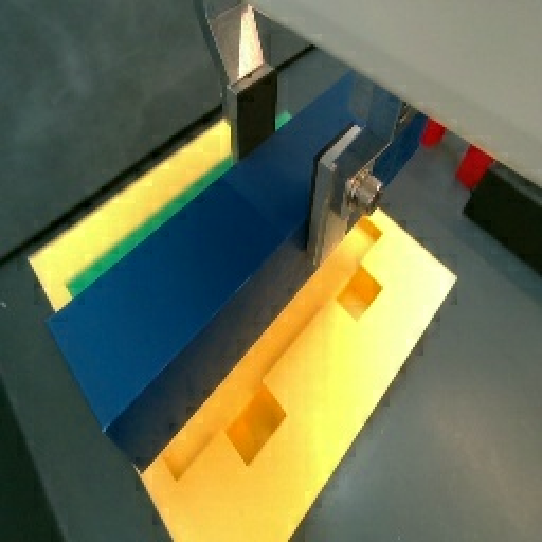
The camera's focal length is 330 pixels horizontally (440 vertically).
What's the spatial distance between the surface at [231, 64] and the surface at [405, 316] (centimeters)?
17.7 cm
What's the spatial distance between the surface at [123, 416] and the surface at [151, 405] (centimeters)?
0.9 cm
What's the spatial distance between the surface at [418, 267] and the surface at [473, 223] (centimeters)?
14.5 cm
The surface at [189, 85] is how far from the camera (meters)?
0.390 m
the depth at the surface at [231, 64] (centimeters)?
12.4 cm
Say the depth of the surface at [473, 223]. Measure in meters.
0.348 m
